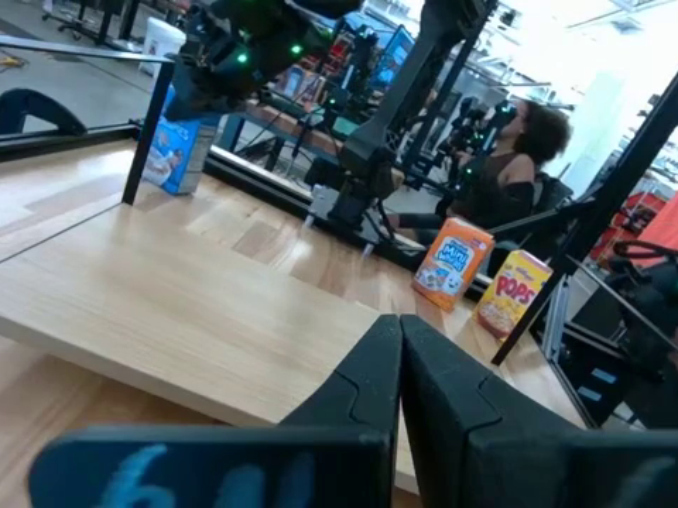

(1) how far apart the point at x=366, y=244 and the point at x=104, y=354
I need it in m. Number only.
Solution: 0.525
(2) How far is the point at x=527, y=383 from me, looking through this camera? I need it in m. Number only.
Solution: 0.576
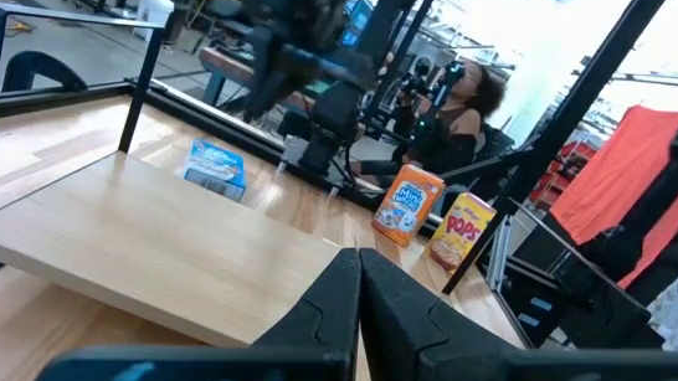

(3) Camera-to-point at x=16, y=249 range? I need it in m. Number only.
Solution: 0.237
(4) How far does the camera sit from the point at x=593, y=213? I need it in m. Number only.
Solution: 3.151
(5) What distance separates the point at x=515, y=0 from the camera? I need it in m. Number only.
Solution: 4.401
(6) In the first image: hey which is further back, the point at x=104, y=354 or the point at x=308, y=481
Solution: point at x=104, y=354
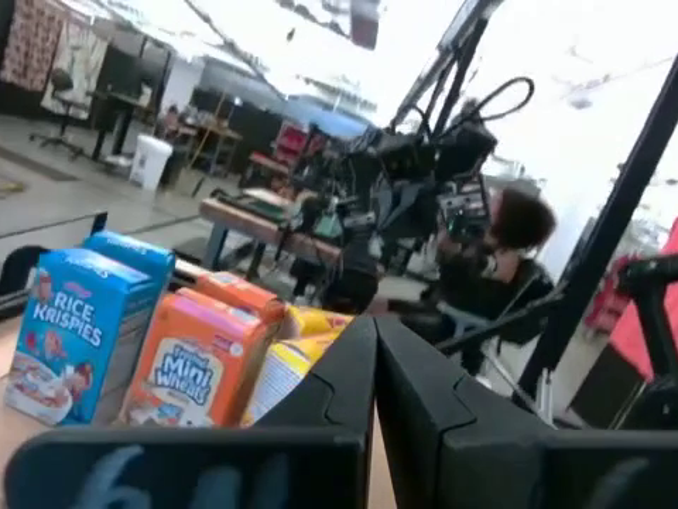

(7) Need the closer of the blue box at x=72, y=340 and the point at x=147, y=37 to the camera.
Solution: blue box at x=72, y=340
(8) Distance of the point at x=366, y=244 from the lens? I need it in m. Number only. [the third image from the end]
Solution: 0.748
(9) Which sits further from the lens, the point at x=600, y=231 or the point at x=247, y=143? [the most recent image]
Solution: point at x=247, y=143
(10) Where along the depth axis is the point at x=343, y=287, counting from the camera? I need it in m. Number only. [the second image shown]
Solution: 0.079
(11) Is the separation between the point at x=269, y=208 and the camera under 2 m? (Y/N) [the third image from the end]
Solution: Y
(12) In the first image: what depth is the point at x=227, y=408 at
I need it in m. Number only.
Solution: 0.265
